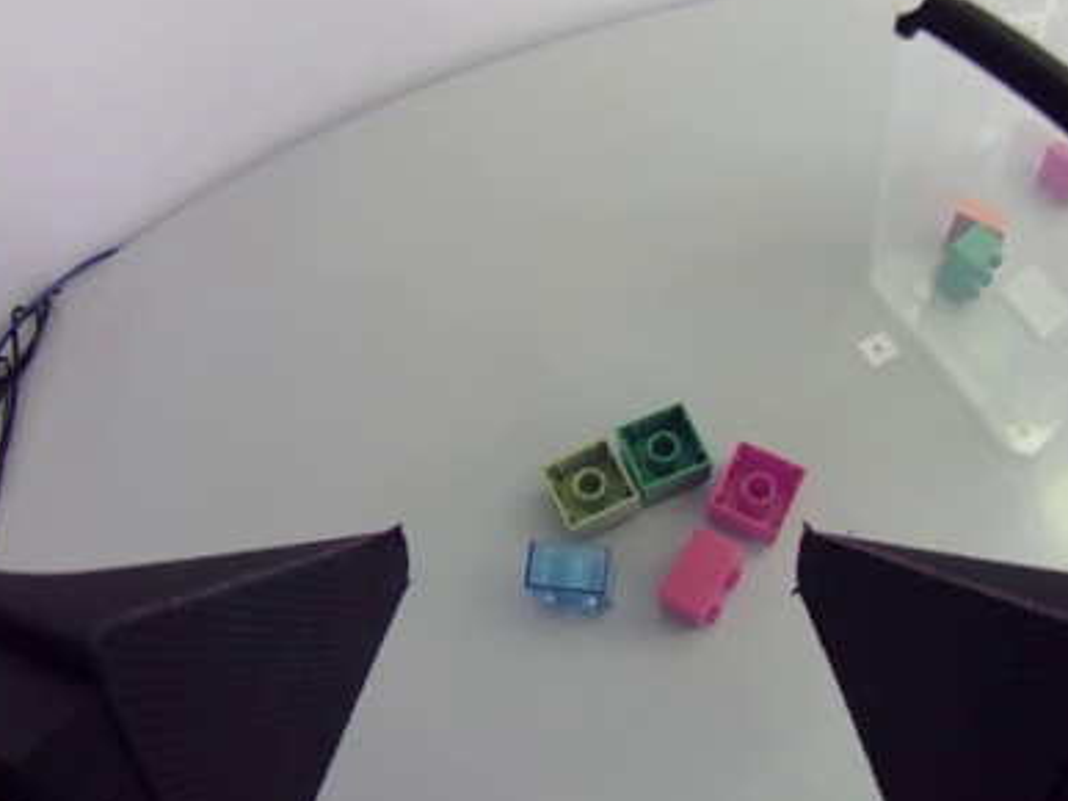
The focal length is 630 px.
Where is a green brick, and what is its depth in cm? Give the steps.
Location: (591, 490)
Opposite edges: (556, 507), (625, 473)
Apparent size = √((625 − 556)² + (507 − 473)²) = 77 px
True size ≈ 3.3 cm
Distance = focal length × true size ÷ apparent size = 630 × 3.3 ÷ 77 = 27.0 cm
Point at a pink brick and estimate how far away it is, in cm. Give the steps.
Location: (702, 578)
Opposite edges: (680, 618), (725, 536)
Apparent size = √((725 − 680)² + (618 − 536)²) = 94 px
True size ≈ 3.6 cm
Distance = focal length × true size ÷ apparent size = 630 × 3.6 ÷ 94 = 24.1 cm
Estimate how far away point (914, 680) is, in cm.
6.6
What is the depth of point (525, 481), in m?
0.284
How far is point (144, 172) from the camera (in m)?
0.405
